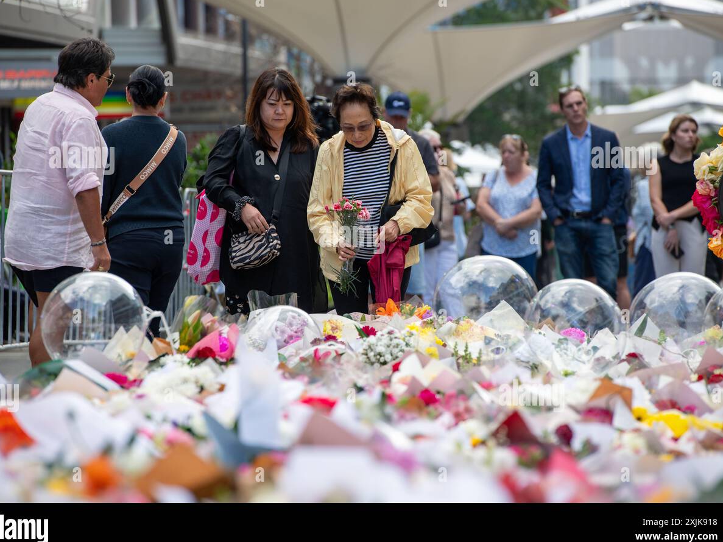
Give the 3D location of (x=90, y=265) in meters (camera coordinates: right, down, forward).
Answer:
(-1.31, -0.02, 4.89)

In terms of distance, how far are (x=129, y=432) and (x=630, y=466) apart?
1155 millimetres

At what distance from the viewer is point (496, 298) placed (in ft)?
15.8

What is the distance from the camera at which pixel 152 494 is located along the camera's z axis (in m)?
2.05

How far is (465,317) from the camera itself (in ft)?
15.7

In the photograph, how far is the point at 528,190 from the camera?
351 inches

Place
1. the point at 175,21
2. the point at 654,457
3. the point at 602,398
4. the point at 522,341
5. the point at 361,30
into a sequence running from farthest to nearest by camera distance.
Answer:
the point at 175,21
the point at 361,30
the point at 522,341
the point at 602,398
the point at 654,457

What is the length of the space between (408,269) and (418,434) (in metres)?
3.61

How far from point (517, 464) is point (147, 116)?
372cm

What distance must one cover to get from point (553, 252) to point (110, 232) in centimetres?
1081

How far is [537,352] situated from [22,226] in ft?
7.95

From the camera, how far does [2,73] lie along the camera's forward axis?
17.6m

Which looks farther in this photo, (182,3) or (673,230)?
(182,3)

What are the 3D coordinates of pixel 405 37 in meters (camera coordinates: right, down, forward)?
(0.80, -4.20, 18.32)

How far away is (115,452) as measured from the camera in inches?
88.3

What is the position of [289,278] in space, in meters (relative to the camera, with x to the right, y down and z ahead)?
(-0.40, 0.04, 5.66)

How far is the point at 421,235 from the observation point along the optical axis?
563 cm

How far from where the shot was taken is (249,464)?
2.23m

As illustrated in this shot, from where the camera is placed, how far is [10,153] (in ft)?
53.5

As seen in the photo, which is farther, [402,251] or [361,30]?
[361,30]

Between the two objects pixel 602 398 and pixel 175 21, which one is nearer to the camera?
pixel 602 398

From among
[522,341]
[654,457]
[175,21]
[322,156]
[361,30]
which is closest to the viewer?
[654,457]
